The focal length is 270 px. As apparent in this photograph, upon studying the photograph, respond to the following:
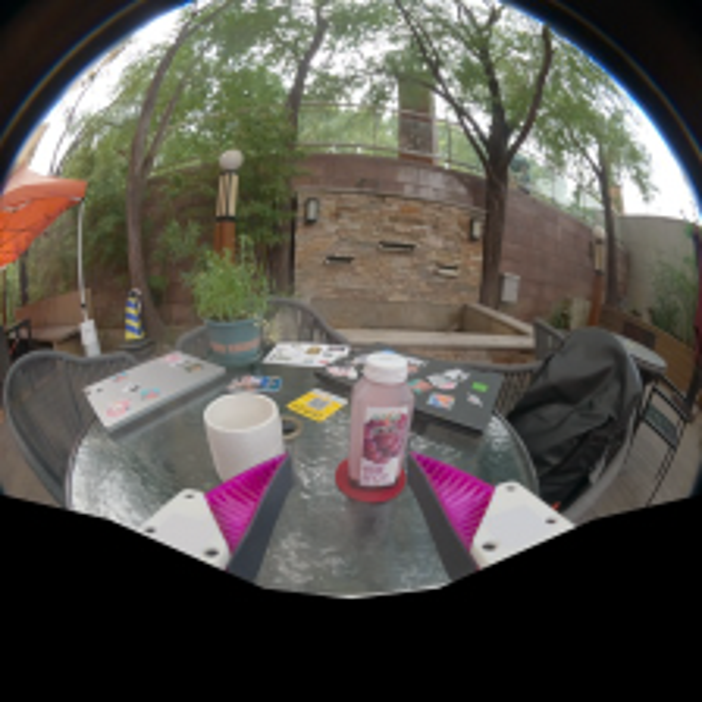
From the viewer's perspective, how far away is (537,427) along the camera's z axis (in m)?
0.475

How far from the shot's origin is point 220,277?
563mm

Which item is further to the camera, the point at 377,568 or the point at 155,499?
the point at 155,499

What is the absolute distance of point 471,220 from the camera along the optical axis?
3.032 metres

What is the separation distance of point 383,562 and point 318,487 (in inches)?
5.05

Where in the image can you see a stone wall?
(393,236)

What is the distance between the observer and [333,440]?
0.395 m

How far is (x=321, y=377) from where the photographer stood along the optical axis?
581 millimetres

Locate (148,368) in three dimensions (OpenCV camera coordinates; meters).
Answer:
(-0.483, 0.044, 0.514)

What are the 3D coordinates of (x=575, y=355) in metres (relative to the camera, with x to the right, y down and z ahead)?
(0.496, 0.014, 0.457)

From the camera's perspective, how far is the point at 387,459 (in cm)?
27.8

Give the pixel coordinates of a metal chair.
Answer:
[45, 408]

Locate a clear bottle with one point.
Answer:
(380, 424)

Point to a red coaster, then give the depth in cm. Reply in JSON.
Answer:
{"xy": [374, 487], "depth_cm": 30.2}

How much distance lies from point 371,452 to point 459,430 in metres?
0.214

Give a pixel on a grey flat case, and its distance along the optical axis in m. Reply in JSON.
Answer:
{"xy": [148, 387], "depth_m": 0.436}

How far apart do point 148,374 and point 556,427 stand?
0.881 metres

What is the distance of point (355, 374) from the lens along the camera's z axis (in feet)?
1.852

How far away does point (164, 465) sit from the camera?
0.284 m

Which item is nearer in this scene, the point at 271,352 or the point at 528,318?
the point at 271,352

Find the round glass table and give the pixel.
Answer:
(346,559)

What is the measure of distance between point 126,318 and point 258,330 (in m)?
2.781

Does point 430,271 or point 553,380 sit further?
point 430,271
